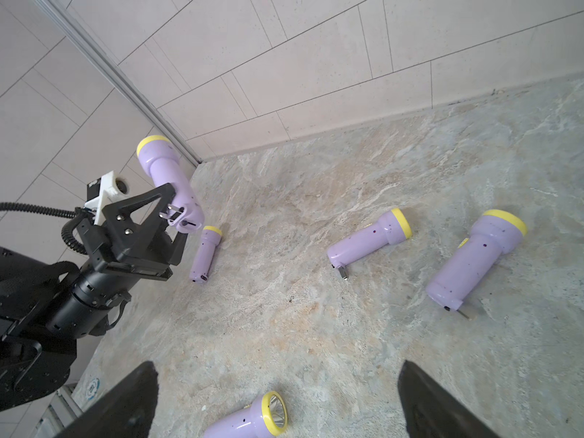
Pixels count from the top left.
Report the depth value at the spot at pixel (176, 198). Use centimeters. 28.1 cm
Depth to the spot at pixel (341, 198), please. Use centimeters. 48.9 cm
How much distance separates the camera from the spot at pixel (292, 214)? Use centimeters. 52.7 cm
